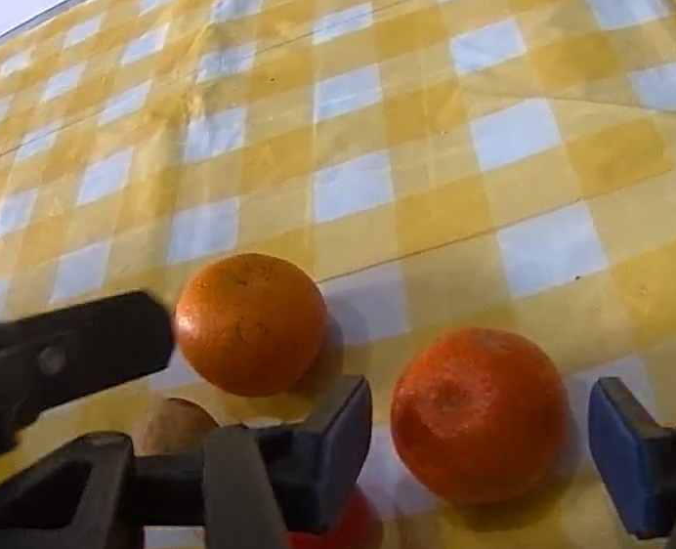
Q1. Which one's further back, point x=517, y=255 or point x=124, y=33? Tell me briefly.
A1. Point x=124, y=33 is farther.

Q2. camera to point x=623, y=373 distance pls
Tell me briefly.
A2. Looks like 183 mm.

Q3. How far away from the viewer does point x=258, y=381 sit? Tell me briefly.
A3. 210 mm.

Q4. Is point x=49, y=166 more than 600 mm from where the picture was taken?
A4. no

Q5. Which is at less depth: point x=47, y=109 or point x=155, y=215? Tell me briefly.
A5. Point x=155, y=215, it seems.

